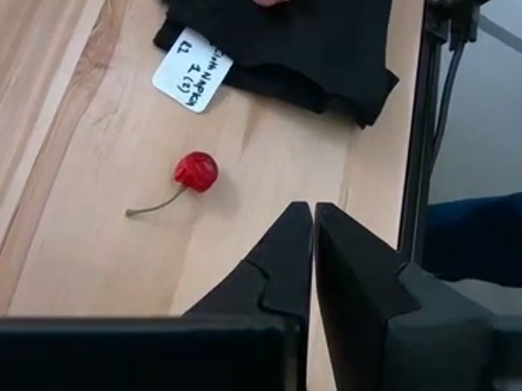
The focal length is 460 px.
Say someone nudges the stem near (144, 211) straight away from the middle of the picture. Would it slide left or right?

left

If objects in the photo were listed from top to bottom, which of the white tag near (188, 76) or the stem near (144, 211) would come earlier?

the white tag

